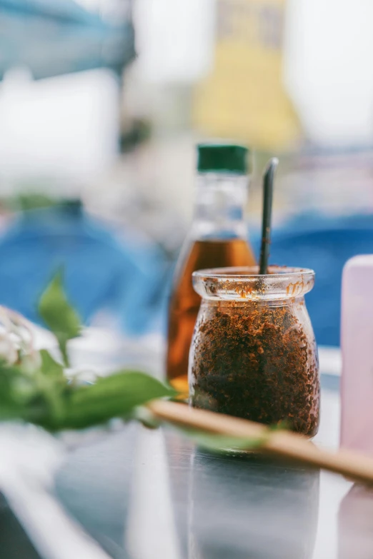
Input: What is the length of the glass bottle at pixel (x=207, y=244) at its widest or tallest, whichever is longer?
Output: 179 mm
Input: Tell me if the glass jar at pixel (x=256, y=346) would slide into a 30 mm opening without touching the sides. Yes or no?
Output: no
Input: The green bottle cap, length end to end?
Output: 34 mm
